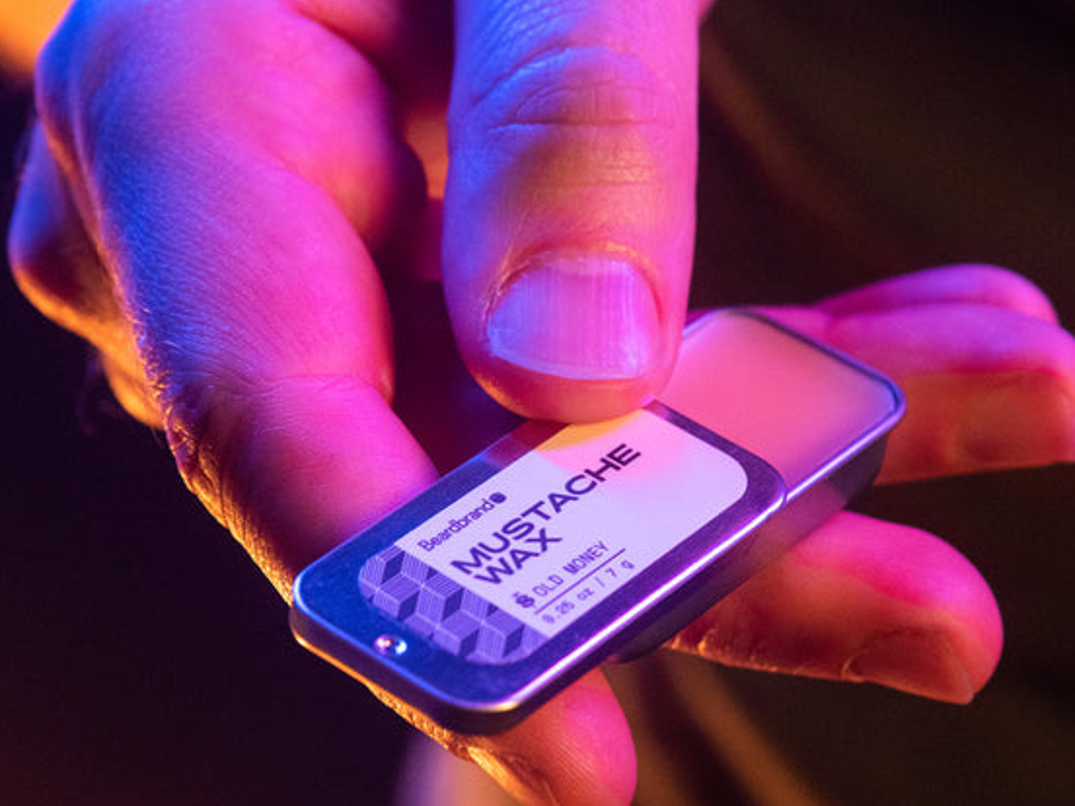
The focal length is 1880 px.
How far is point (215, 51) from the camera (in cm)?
19.2
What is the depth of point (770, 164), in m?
0.227
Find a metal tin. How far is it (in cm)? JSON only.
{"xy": [594, 528], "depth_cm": 17.5}
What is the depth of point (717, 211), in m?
0.241
